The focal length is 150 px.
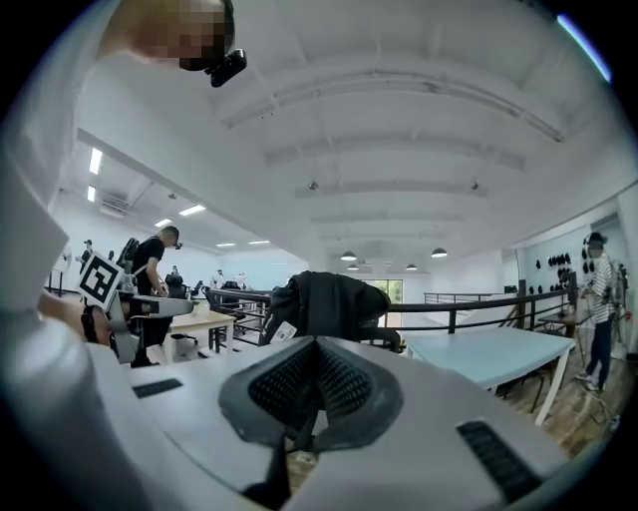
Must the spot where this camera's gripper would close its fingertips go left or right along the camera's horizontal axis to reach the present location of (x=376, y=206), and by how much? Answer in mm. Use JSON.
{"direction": "right", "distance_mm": 1702}

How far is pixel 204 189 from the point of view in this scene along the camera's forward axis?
5.244 feet

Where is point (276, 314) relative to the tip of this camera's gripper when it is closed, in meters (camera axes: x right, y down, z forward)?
(-0.125, 0.120, 0.331)

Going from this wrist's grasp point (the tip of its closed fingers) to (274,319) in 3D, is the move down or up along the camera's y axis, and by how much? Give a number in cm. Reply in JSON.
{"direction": "down", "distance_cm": 13.5}

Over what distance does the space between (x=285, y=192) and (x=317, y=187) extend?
1519 mm

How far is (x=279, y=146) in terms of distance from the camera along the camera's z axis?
2307mm

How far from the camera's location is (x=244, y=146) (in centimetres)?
205.2

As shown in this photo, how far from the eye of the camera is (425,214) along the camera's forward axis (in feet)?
13.835

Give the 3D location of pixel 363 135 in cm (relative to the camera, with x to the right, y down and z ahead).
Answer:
(71.9, -203.1, 201.9)

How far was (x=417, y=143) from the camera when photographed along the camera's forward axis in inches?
75.60

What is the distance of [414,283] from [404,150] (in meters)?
6.443

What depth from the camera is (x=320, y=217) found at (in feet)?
16.881

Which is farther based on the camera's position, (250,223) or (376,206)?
(376,206)

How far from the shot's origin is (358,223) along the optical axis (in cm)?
505.0

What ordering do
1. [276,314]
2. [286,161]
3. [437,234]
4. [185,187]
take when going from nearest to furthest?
1. [276,314]
2. [185,187]
3. [286,161]
4. [437,234]

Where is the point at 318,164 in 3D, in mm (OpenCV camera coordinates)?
(-23, -1929, 2778)

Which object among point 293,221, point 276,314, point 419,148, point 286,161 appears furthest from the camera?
point 293,221

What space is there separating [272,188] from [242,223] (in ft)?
3.965

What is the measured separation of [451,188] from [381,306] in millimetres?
4459

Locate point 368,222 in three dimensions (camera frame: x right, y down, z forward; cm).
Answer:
(166.0, -124.8, 491.6)

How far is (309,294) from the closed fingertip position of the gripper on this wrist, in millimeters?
305

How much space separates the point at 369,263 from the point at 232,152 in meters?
6.630

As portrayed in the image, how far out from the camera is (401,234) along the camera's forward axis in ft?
17.823

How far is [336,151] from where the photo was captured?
90.91 inches

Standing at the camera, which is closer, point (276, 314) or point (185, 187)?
point (276, 314)

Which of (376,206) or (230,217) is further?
(376,206)

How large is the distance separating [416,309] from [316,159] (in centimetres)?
297.2
